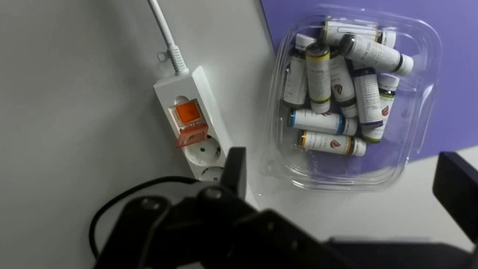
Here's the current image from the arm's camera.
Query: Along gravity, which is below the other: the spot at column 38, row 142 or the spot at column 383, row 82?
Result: spot at column 38, row 142
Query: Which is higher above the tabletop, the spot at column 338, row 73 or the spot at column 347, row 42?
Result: spot at column 347, row 42
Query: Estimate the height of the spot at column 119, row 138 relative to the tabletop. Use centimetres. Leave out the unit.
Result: 0.0
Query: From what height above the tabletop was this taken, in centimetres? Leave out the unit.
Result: 39.4
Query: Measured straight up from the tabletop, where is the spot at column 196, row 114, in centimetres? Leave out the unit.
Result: 3.6
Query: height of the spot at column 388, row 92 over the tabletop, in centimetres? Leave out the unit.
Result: 2.3
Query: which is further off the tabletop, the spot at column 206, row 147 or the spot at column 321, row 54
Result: spot at column 321, row 54
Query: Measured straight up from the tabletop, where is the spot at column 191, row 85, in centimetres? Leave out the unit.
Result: 4.1
